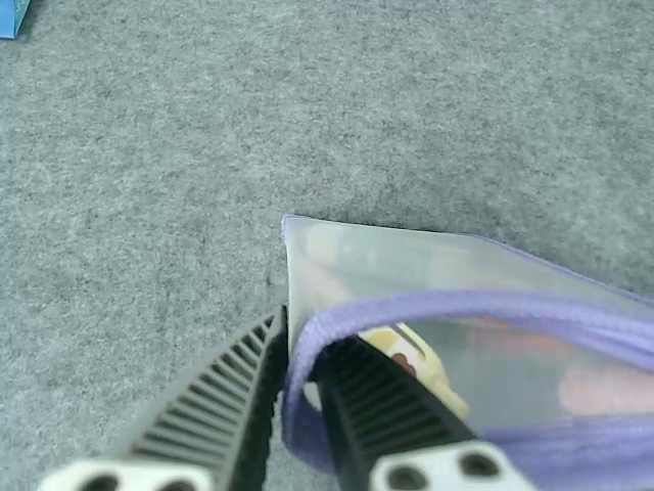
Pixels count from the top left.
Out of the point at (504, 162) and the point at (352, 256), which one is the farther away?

It's the point at (504, 162).

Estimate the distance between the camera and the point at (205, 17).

Around 355 mm.

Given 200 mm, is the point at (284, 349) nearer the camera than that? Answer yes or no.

yes

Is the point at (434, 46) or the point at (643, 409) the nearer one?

It's the point at (643, 409).

